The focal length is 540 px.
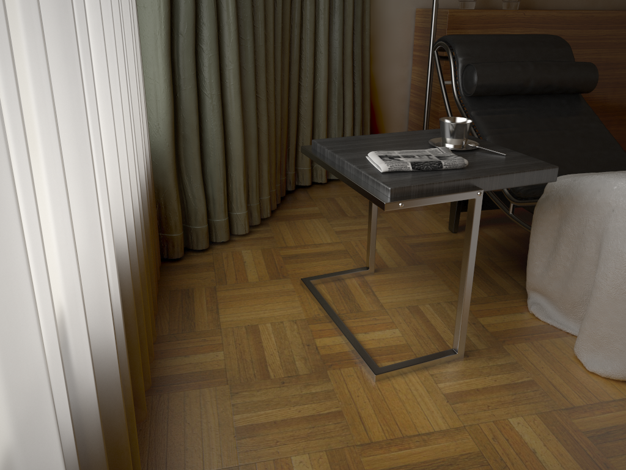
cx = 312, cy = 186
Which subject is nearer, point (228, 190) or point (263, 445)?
point (263, 445)

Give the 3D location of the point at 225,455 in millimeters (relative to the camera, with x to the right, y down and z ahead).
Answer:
(-189, 580, 1166)

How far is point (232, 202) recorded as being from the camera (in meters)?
2.17

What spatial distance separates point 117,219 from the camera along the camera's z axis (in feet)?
3.43

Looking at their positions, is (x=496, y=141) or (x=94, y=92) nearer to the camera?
(x=94, y=92)

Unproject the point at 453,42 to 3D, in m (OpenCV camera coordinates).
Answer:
(0.59, -0.61, 2.28)

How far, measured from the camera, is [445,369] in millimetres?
1447

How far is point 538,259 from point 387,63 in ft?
6.08

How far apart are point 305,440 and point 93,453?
63 centimetres

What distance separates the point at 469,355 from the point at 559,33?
7.09 feet

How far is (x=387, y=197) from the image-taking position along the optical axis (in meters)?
1.27

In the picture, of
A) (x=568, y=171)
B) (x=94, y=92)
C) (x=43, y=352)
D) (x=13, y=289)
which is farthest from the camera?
(x=568, y=171)

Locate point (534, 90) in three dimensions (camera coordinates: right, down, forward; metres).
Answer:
(0.90, -0.39, 2.19)

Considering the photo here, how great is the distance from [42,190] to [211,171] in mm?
1499

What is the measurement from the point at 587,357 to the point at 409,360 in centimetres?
48

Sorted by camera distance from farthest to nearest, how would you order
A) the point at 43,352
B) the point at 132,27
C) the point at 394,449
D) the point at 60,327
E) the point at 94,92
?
1. the point at 132,27
2. the point at 394,449
3. the point at 94,92
4. the point at 60,327
5. the point at 43,352

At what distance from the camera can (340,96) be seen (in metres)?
2.81

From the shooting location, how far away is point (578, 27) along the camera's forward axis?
2.98m

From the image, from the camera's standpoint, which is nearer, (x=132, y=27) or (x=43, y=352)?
(x=43, y=352)

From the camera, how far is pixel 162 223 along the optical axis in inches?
77.5

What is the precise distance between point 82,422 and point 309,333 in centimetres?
98

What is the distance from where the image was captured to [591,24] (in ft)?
9.80

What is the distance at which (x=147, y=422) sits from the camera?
4.11ft
